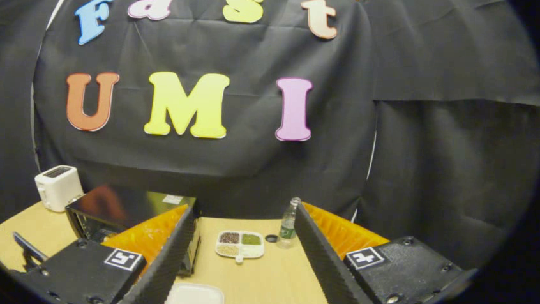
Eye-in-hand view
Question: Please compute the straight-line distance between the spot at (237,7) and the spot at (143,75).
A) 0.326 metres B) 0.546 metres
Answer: B) 0.546 metres

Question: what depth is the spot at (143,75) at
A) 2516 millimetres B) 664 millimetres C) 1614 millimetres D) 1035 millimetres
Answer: B) 664 millimetres

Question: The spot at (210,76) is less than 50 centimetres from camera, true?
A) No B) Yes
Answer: A) No

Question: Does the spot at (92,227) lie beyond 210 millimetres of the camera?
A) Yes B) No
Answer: A) Yes

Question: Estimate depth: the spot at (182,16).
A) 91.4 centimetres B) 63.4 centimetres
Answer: B) 63.4 centimetres

